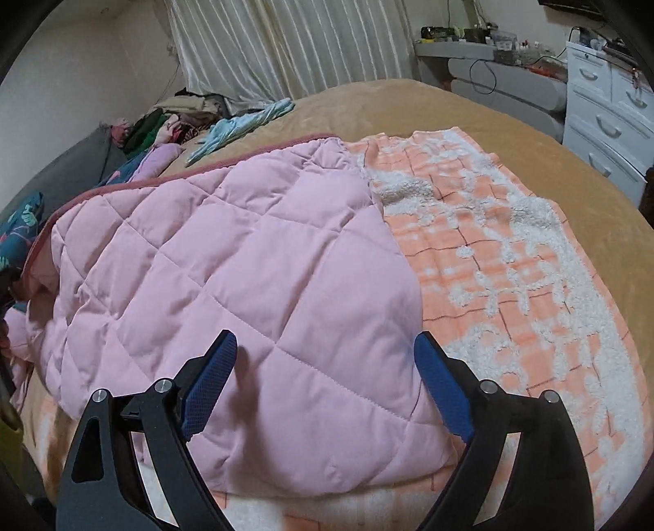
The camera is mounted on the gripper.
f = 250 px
How far away from the viewer does the pink quilted jacket at <229, 270> sit, in metres? Round it.
Roughly 0.15 m
Depth of the orange blanket at <511, 253> from the viewer, in metres? Round it.
Roughly 0.19 m
Is pixel <226, 275> at a shallower depth than pixel <437, 442>? Write 1 for yes and 0 for no.
0
